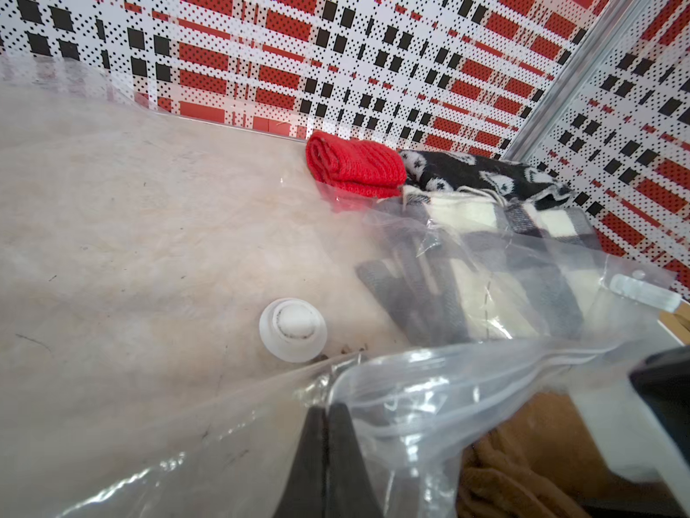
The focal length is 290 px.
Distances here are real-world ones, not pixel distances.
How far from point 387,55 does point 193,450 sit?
1.882 ft

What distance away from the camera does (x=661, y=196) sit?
52.2 cm

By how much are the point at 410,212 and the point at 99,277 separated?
0.304 metres

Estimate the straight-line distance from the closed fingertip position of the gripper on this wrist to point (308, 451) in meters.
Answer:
0.022

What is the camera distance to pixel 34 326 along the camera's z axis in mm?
168

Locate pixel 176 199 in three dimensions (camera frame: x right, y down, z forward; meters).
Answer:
(-0.175, -0.058, 0.288)

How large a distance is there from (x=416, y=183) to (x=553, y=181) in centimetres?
27.5

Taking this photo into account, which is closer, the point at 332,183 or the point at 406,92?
the point at 332,183

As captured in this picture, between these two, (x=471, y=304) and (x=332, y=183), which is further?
(x=332, y=183)

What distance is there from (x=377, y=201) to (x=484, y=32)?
38.8cm

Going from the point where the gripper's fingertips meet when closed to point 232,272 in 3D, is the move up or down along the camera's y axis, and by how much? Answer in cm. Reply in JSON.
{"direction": "up", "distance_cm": 3.9}

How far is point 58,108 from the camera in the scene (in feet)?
1.080

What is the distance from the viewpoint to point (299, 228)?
0.325 meters

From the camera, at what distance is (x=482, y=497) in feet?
0.540

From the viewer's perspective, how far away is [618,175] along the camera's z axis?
572 millimetres

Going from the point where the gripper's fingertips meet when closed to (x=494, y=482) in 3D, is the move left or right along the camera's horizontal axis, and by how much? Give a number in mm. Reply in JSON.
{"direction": "right", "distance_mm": 86}

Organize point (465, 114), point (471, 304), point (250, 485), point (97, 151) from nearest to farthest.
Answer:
point (250, 485) → point (471, 304) → point (97, 151) → point (465, 114)

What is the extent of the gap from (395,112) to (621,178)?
0.425 m

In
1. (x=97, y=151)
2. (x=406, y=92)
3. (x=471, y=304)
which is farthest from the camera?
(x=406, y=92)

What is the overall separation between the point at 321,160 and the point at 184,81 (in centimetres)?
25.5

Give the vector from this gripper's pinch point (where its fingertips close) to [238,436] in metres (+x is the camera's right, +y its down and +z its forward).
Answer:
(-0.057, 0.050, 0.075)

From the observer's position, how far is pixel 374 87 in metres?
0.536

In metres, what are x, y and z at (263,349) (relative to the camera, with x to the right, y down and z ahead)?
(-0.061, 0.063, 0.213)

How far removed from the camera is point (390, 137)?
24.22 inches

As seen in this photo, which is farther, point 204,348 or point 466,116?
point 466,116

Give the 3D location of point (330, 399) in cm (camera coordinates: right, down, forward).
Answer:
(-0.7, 5.7, 12.7)

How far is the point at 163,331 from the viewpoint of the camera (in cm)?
19.5
